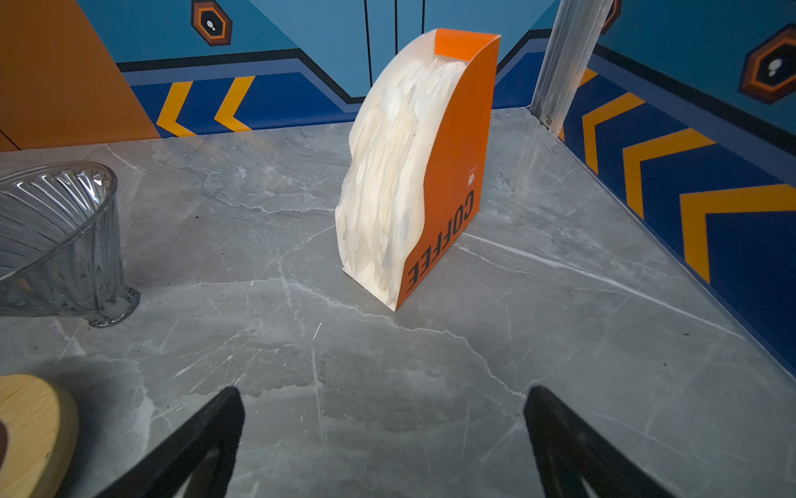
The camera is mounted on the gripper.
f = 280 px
**Question:** To center the white paper filters at x=388, y=172 on the gripper's axis, what sideways and vertical motion is required?
**Answer:** right 0.2 centimetres / up 4.6 centimetres

**Question:** Estimate the distance between the camera and the white paper filters at x=388, y=172.
**Answer:** 16.8 centimetres

**Question:** In this wrist-cam shot, is the orange card holder at x=458, y=150 on the left or the right side of the fingers?
**Answer:** right

**Question:** How far ahead, along the approach direction, is the orange card holder at x=458, y=150 from the gripper fingers?
**Answer:** 12.5 centimetres

**Question:** Given the wrist camera frame, should the end effector be moved up or down to point directly at the orange card holder at x=458, y=150?
**Answer:** up

